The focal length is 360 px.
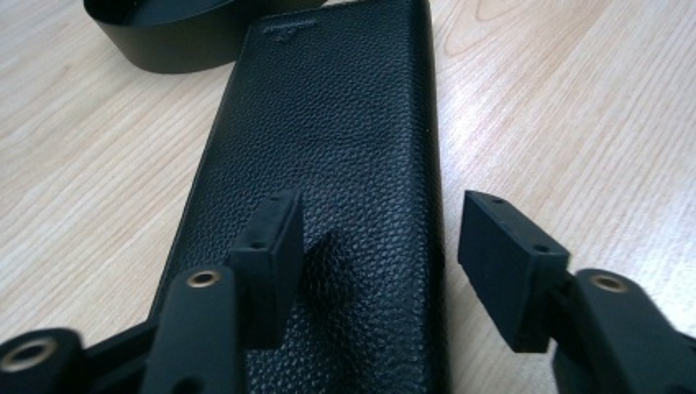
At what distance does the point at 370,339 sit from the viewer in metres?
0.093

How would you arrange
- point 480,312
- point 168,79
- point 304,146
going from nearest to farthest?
point 480,312, point 304,146, point 168,79

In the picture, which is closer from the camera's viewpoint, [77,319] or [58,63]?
[77,319]

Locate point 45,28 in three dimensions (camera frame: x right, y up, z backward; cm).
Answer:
(-24.0, 13.4, -28.0)

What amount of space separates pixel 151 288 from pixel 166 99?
11.3cm

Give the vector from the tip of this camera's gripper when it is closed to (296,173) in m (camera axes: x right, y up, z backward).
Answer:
(-0.028, 0.016, -0.010)

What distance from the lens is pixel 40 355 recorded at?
0.050m

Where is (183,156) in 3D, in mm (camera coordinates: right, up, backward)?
(-80, 20, -172)

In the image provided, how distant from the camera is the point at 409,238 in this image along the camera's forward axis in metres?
0.106

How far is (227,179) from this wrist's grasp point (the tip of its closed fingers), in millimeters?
61

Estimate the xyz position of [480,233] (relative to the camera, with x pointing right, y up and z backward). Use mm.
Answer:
(32, -9, -85)

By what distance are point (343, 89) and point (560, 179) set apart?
8.8 centimetres

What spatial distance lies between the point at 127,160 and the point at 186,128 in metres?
0.033

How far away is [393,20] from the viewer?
0.529 ft

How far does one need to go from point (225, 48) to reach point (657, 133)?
8.00 inches

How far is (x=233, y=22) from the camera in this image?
0.189 m

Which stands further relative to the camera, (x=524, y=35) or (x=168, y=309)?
(x=524, y=35)

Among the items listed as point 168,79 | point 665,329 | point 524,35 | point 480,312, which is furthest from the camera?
point 168,79

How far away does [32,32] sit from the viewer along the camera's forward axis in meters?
0.283

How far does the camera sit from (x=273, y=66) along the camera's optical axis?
0.164 metres

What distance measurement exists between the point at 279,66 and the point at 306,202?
0.079 metres

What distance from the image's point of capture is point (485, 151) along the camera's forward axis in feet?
0.456

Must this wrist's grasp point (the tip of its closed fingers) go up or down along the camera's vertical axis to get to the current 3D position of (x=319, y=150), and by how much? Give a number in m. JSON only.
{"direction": "up", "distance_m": 0.025}

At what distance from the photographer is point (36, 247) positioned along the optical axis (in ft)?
0.522

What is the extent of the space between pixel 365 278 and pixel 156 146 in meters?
0.136

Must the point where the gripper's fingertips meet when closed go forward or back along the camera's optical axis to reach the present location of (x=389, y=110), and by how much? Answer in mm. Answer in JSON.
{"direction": "forward", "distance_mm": 20}

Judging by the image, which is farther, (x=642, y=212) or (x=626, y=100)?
(x=626, y=100)
